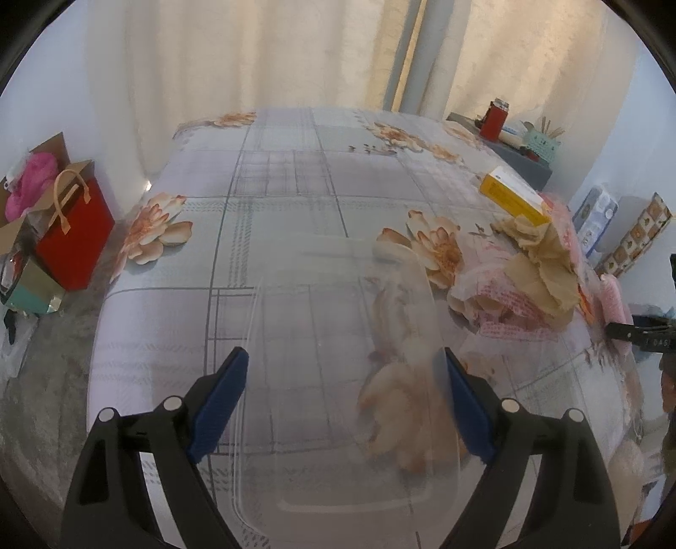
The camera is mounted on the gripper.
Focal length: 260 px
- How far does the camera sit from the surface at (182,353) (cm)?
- Roughly 12.6 cm from the viewpoint.
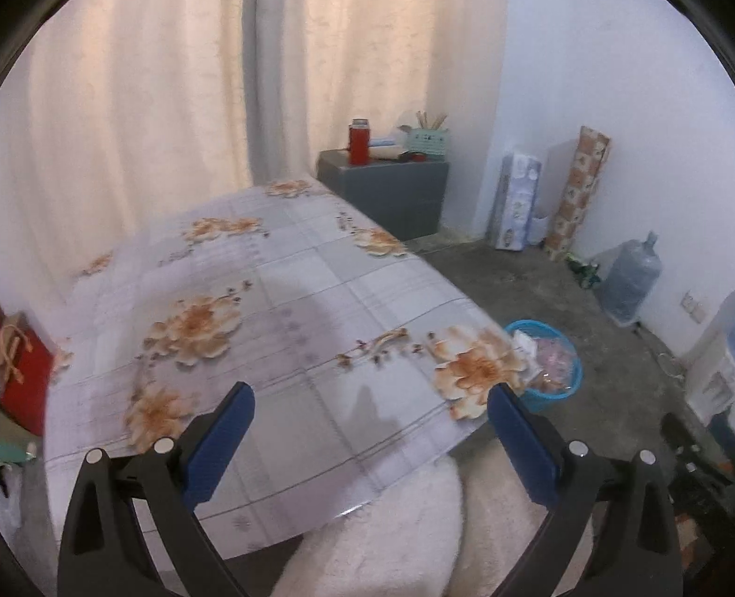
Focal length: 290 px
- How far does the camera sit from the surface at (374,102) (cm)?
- Roughly 116.1 cm from the viewpoint.
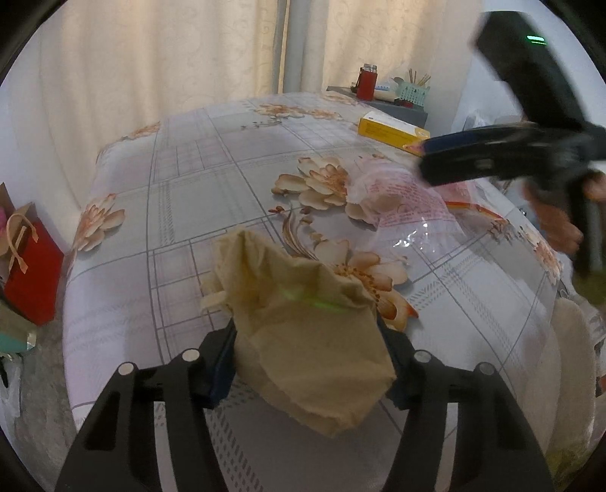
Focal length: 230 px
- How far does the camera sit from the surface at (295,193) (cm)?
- Roughly 20.9 cm from the viewpoint.
